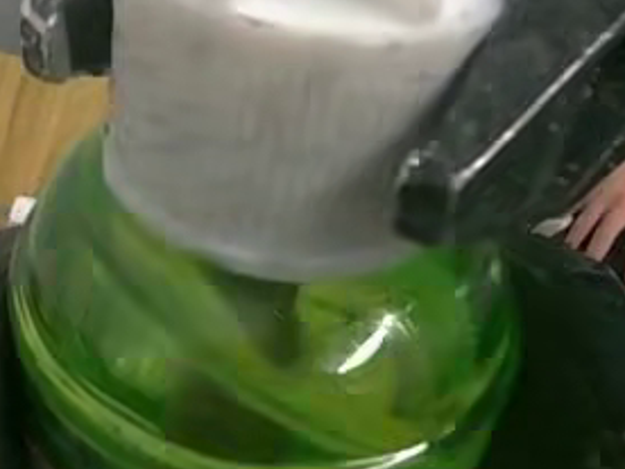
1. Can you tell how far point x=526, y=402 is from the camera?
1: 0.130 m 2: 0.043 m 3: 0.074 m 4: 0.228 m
3: 0.074 m
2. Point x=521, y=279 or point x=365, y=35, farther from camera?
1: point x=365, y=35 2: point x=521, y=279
2: point x=521, y=279
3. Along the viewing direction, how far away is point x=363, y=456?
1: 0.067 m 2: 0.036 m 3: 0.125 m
1: 0.067 m
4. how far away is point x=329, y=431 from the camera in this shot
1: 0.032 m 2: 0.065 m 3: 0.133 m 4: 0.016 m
2: 0.065 m
